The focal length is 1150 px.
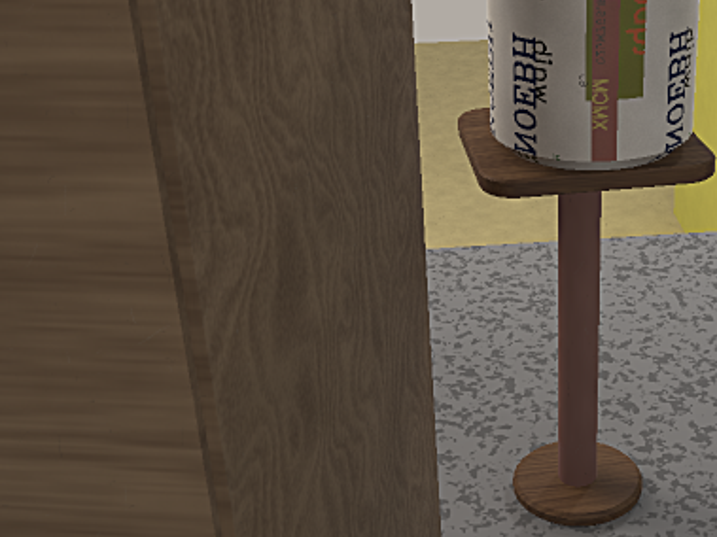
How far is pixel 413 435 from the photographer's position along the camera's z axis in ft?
1.52

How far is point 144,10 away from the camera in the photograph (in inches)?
8.01

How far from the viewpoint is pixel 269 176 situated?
0.27m

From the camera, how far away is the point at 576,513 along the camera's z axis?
54.3 cm

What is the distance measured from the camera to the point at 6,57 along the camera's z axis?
20.9cm

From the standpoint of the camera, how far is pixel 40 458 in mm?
249

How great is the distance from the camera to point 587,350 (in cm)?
52.7
